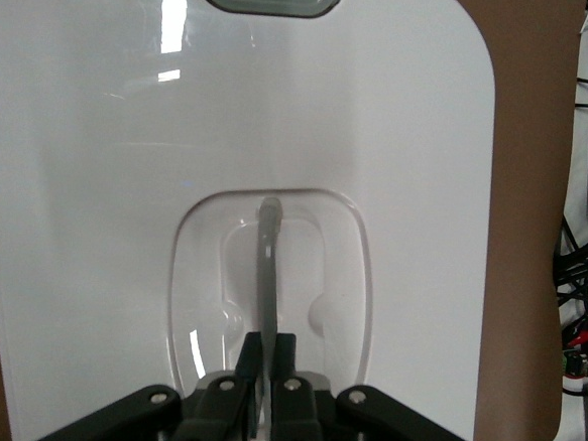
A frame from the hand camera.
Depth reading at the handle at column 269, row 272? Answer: roughly 17.5 cm
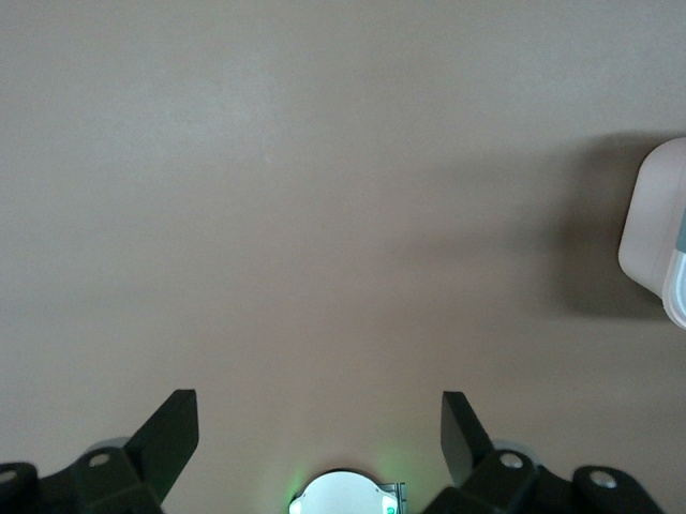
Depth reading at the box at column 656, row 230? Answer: roughly 49.3 cm
